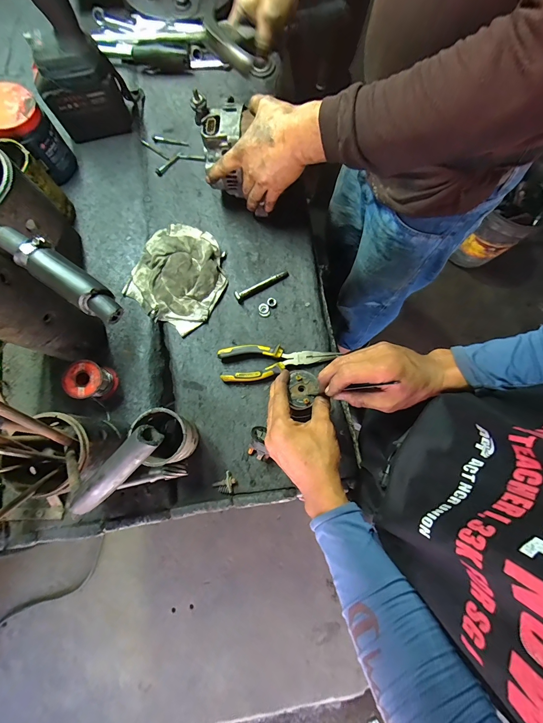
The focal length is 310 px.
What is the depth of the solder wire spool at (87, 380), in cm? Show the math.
Edge pixels: (61, 379), (119, 380)
True size across the line of sight ≈ 8.6 cm
Size in the image = √((119 − 61)² + (380 − 379)²) = 58 px
Depth = focal length × true size / size in the image = 310 × 8.6 / 58 = 46.0 cm
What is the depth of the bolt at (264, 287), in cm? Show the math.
Edge pixels: (235, 298), (289, 275)
True size across the line of sight ≈ 10.0 cm
Size in the image = √((289 − 235)² + (298 − 275)²) = 59 px
Depth = focal length × true size / size in the image = 310 × 10.0 / 59 = 52.5 cm
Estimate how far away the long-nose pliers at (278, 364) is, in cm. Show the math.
Edge pixels: (223, 363), (340, 354)
True size across the line of sight ≈ 18.9 cm
Size in the image = √((340 − 223)² + (363 − 354)²) = 117 px
Depth = focal length × true size / size in the image = 310 × 18.9 / 117 = 50.1 cm
